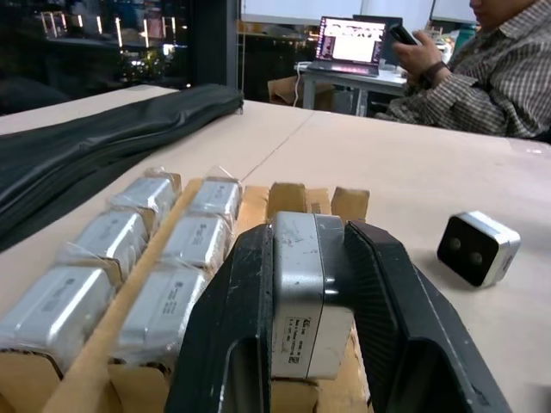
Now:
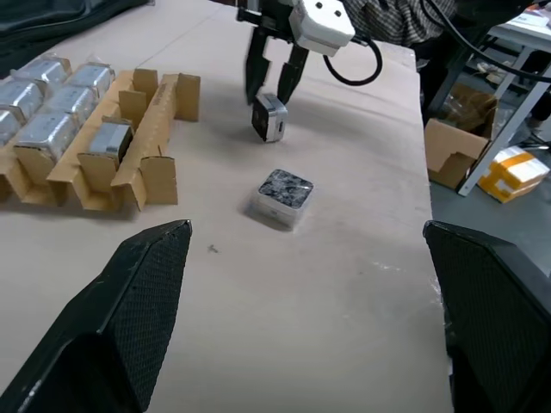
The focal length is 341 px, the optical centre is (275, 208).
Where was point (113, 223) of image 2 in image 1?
out of view
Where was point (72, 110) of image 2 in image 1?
[206, 261]
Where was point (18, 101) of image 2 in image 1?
[115, 247]
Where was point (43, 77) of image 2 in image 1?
[150, 202]
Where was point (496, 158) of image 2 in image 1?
out of view
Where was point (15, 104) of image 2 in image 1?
[110, 254]
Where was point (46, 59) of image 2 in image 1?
[150, 176]
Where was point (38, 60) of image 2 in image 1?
[140, 178]
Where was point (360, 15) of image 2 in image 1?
[447, 115]
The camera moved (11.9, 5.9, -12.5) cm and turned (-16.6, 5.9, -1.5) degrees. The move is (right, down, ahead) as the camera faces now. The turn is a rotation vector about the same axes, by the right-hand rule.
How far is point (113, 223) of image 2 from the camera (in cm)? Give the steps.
Match in image 1: out of view, so can't triangulate
Depth ≈ 25.7 cm
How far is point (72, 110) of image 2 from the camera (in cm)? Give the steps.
Match in image 1: (206, 261)
Lens distortion: small
With the camera's turn undone = (206, 261) rotated by (16.6, -5.9, 1.5) degrees = (168, 159)
Parallax in x = 168 - 72 = 96 px
Pixels from centre = 168 - 275 = -107 px
Depth = (focal length * move right - pixels from centre * move ahead) / parallax = (341 * 11.9 - (-107) * (-12.5)) / 96 = (4057.9 - 1337.5) / 96 = 2720.4 / 96 = 28.3 cm
